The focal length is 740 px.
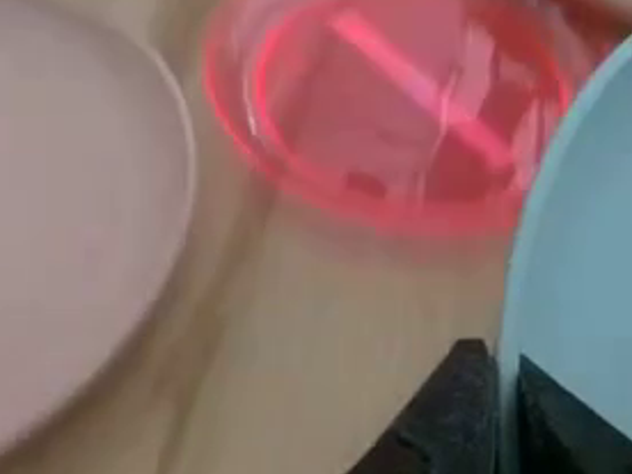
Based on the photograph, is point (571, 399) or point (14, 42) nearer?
point (571, 399)

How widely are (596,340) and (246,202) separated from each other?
14.6cm

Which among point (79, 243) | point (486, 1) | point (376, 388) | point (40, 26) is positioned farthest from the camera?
point (486, 1)

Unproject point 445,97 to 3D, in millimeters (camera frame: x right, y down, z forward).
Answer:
(50, -53, 279)

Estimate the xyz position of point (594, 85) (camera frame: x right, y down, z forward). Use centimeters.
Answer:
(4.9, -2.6, 12.5)

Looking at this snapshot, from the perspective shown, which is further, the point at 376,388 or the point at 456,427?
the point at 376,388

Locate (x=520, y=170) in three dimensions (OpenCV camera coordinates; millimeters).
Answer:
(74, -24, 260)

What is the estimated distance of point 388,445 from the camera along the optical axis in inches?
2.87

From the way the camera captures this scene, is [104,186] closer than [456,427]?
No

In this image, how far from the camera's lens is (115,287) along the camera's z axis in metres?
0.22

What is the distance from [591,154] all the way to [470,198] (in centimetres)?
12.3

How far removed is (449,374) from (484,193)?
6.70 inches

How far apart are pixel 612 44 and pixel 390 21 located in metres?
0.09

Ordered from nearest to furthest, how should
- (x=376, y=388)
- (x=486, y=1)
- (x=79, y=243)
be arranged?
1. (x=376, y=388)
2. (x=79, y=243)
3. (x=486, y=1)

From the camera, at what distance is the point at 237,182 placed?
0.26 meters

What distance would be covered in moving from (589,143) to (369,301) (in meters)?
0.11

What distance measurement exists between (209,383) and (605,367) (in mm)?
121

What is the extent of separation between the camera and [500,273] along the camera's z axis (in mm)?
236

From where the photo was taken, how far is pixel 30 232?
0.787ft

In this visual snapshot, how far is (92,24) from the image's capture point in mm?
269

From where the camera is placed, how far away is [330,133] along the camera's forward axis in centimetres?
26.8

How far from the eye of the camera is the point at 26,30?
28.0cm

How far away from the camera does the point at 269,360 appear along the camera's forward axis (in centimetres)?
21.9
